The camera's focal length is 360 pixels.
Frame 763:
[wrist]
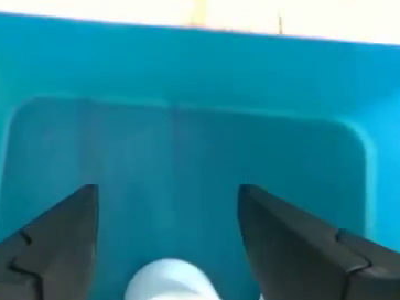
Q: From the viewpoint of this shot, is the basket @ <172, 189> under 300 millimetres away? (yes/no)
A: Yes.
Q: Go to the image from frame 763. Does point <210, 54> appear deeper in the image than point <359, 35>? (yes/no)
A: No.
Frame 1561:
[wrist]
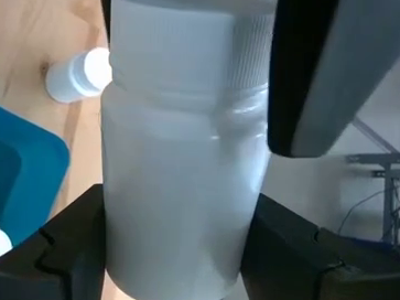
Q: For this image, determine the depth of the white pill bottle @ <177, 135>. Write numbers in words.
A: Sixty-three millimetres.
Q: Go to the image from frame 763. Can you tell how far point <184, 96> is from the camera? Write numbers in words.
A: One hundred sixty-five millimetres.
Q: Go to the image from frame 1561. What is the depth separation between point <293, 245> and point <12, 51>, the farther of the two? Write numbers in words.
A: Two hundred twenty-three millimetres.
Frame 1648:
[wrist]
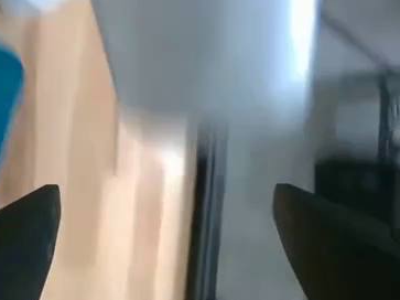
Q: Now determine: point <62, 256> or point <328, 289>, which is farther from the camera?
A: Point <62, 256>.
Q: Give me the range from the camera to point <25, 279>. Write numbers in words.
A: Seventy-four millimetres.
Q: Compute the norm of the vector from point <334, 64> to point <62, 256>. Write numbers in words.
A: Two thousand eight hundred seventy millimetres.
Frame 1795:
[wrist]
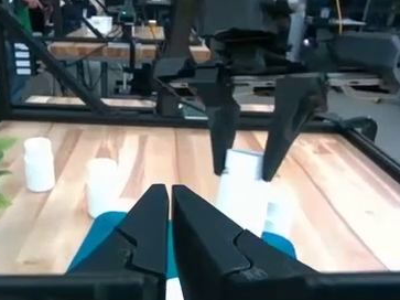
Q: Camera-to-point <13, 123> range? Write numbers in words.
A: Seven hundred three millimetres.
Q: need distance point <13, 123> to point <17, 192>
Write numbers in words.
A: Two hundred eighty-three millimetres.
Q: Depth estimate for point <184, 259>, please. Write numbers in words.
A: Eighty-nine millimetres.
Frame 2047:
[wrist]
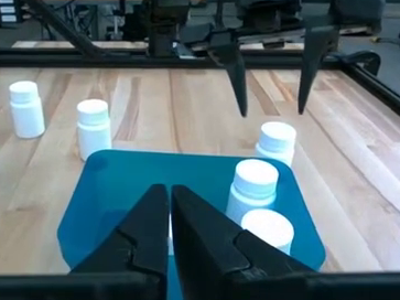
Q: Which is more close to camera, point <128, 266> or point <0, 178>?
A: Point <128, 266>.
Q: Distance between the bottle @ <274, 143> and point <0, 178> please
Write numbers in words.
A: Three hundred eight millimetres.
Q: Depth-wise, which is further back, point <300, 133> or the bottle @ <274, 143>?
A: Point <300, 133>.
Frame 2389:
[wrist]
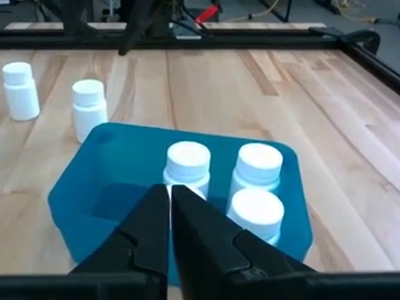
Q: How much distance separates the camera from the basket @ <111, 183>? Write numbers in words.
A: Three hundred fifty-three millimetres.
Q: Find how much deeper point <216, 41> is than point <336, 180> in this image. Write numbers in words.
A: Three hundred eleven millimetres.
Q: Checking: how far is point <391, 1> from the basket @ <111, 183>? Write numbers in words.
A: Five thousand eighty-seven millimetres.
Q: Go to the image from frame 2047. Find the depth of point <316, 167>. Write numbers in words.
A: Four hundred sixty-eight millimetres.
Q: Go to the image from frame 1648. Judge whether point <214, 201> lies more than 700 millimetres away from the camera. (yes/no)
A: No.
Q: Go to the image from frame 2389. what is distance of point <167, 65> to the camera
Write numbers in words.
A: Six hundred forty-two millimetres.
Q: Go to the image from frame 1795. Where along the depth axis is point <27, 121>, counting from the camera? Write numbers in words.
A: Seven hundred twenty-three millimetres.
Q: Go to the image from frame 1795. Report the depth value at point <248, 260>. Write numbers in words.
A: Sixty-five millimetres.
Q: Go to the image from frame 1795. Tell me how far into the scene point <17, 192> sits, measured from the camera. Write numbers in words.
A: Four hundred eighty millimetres.
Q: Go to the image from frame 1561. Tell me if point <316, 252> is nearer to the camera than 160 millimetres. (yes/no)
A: Yes.
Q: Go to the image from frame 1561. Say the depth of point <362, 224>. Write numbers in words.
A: Three thousand two hundred twenty-one millimetres.
